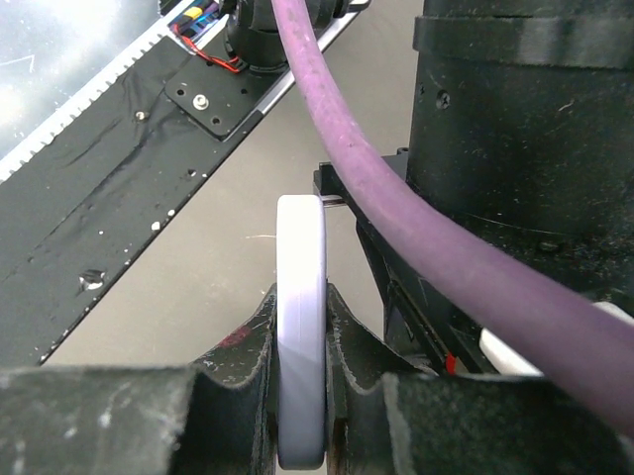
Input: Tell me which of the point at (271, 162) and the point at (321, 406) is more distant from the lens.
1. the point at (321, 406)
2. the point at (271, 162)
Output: 2
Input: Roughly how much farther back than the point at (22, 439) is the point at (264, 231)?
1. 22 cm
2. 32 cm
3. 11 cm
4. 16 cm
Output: 2
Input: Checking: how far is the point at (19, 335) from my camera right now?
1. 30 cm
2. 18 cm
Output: 1
